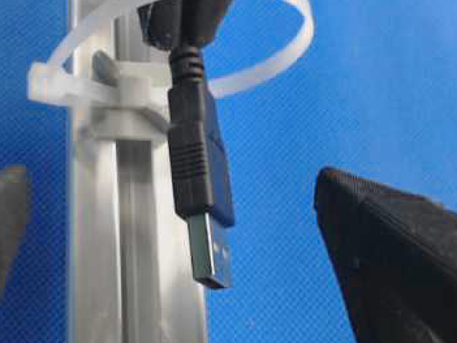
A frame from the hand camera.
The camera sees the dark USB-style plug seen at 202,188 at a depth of 14.5 centimetres.
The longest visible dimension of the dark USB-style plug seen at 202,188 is 4.7 centimetres.
